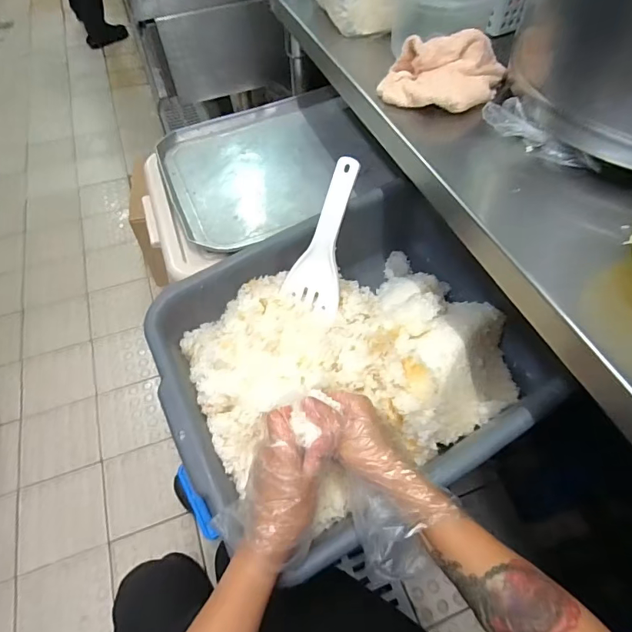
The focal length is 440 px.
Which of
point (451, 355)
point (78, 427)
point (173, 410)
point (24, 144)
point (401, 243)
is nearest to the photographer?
point (173, 410)

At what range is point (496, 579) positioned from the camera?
1.145 ft

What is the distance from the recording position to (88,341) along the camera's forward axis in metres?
1.415

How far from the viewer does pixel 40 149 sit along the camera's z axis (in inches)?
78.65

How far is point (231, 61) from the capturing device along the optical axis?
1166 millimetres

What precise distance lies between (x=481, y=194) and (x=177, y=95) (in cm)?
93.0

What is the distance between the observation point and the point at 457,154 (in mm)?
574

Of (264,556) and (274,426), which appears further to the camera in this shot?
(274,426)

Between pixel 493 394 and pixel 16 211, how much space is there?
1990 millimetres

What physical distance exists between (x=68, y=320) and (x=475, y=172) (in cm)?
138.1

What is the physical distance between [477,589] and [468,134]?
505mm

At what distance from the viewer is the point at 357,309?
603 mm

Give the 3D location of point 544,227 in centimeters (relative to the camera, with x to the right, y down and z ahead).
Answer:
(28.6, -11.0, 54.4)

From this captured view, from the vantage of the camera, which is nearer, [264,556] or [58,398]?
[264,556]

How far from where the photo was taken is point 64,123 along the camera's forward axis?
215.0cm

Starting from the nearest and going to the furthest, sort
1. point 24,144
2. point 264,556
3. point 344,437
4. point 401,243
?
point 264,556 → point 344,437 → point 401,243 → point 24,144

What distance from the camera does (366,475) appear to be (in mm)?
417

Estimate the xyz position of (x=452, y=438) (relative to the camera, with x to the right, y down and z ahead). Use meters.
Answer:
(0.174, 0.157, 0.556)

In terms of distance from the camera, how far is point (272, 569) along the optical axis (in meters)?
0.386

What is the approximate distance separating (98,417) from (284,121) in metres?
0.953

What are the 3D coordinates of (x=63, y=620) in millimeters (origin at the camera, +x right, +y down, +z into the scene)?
(-552, 667, 953)

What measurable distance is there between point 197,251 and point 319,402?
1.227 feet

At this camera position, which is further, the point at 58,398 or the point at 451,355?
the point at 58,398
